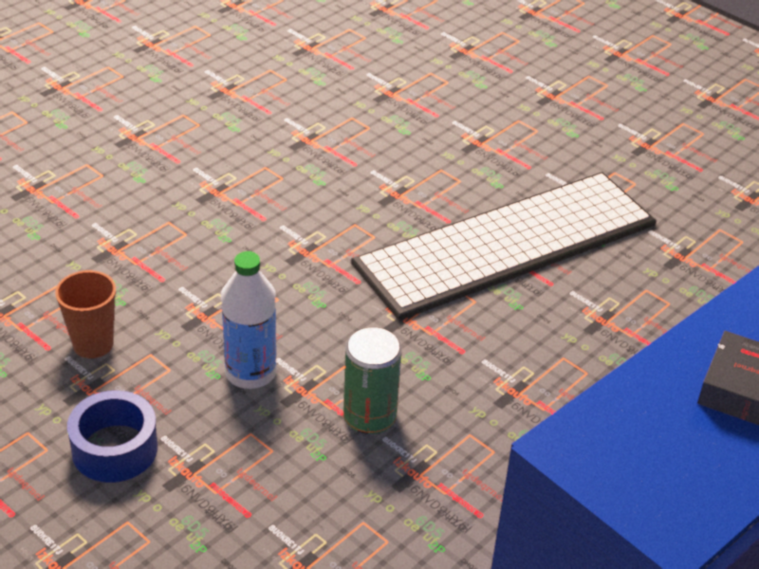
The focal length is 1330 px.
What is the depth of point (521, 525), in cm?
118.5
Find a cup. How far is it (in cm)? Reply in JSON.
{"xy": [88, 322], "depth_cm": 162.5}
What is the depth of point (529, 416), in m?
1.635
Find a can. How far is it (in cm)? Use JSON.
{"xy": [372, 380], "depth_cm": 153.4}
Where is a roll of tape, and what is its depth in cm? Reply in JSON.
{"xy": [113, 457], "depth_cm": 150.2}
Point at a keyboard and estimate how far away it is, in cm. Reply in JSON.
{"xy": [500, 245], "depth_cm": 185.0}
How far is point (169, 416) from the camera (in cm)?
161.0
